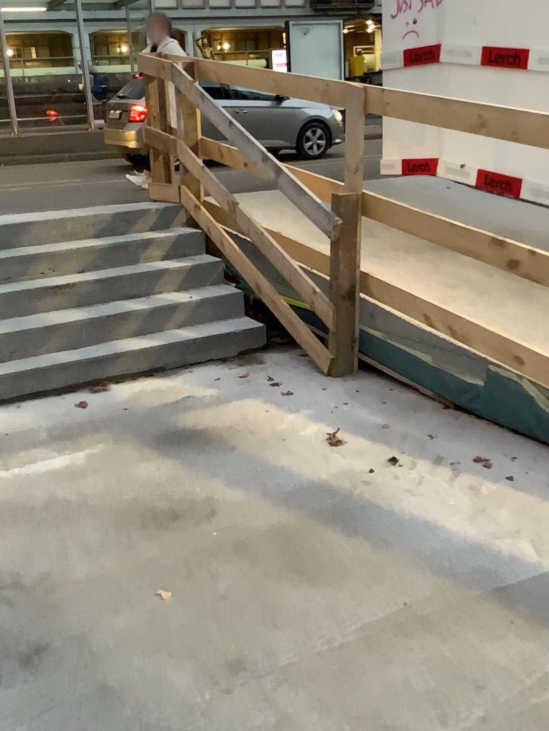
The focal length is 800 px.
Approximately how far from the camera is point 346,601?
2.42m

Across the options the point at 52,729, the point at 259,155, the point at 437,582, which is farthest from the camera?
the point at 259,155

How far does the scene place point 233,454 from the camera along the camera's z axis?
3590 millimetres

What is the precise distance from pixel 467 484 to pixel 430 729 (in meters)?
1.34

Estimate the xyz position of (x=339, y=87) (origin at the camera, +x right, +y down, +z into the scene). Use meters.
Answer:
(0.33, -1.42, 4.07)

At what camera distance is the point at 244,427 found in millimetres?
3887

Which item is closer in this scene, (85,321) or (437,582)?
(437,582)

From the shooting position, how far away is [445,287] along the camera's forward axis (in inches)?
171

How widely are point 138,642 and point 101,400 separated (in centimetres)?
219

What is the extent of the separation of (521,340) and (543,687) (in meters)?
1.78

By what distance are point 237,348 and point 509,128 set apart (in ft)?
7.37

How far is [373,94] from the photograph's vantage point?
3.84 m

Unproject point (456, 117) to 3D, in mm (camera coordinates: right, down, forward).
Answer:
(763, -1040, 3359)

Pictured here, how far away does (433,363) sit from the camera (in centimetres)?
394

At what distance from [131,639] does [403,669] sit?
0.76 metres

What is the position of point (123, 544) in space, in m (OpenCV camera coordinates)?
(-0.53, 0.63, 2.82)

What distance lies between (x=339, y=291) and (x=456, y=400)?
0.87m

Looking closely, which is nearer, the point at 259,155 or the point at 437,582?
the point at 437,582

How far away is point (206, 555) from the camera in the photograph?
2720 millimetres

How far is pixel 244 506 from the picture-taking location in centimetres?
307

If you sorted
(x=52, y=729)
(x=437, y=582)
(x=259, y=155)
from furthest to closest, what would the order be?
(x=259, y=155)
(x=437, y=582)
(x=52, y=729)

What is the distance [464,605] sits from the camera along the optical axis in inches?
93.4
